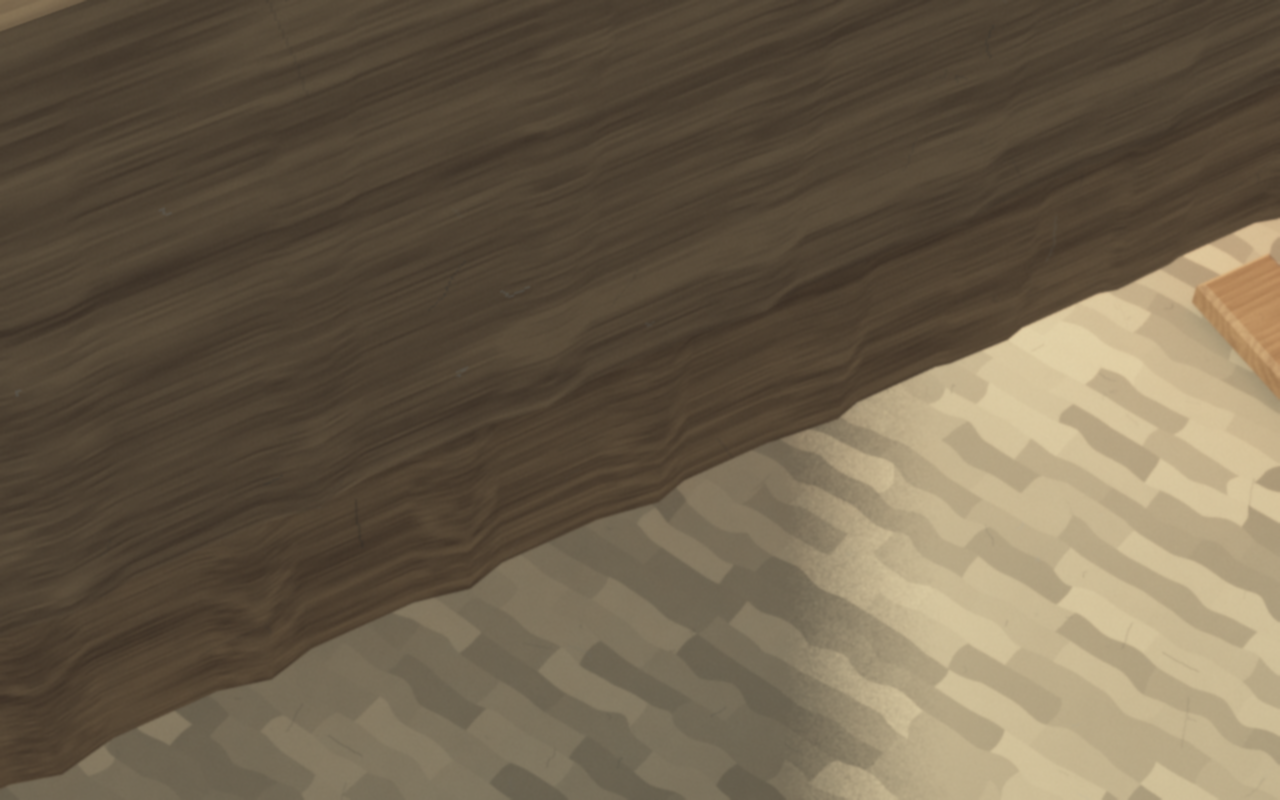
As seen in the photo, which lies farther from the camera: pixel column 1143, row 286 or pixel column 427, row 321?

Pixel column 1143, row 286, it's more distant.

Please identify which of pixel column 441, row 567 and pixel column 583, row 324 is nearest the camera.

Closer: pixel column 583, row 324

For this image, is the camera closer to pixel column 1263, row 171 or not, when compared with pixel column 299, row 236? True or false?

False.

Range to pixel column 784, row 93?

Roughly 599 mm from the viewpoint.

